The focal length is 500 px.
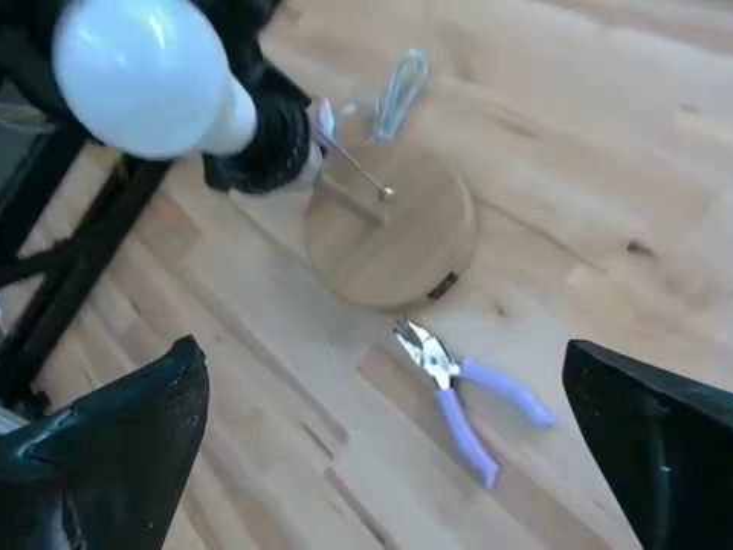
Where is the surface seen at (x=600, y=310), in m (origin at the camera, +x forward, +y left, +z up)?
(0.353, -0.164, -0.025)

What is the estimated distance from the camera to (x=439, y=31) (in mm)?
475

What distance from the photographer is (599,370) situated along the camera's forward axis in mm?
94

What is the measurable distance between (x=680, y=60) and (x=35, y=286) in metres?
0.763

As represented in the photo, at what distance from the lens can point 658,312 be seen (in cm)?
33.8

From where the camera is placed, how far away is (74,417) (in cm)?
6.7

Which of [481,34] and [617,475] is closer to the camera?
[617,475]

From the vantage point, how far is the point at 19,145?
7.855 feet

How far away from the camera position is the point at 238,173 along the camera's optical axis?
31.5 cm

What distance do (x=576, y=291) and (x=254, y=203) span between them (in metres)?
0.328

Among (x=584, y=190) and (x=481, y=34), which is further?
(x=481, y=34)

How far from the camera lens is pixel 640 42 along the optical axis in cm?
38.9

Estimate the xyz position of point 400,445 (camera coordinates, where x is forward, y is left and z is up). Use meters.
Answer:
(0.391, -0.027, -0.135)

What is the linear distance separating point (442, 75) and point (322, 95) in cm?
13.0

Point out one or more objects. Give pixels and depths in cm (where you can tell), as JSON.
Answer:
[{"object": "white lightbulb", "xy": [141, 77]}, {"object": "round wooden disc", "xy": [393, 229], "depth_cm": 40.4}, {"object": "black socket", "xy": [263, 141], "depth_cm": 31.5}]

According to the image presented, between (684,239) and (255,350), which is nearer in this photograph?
(684,239)

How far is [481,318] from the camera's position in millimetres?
388

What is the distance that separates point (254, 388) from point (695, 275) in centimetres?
36.6
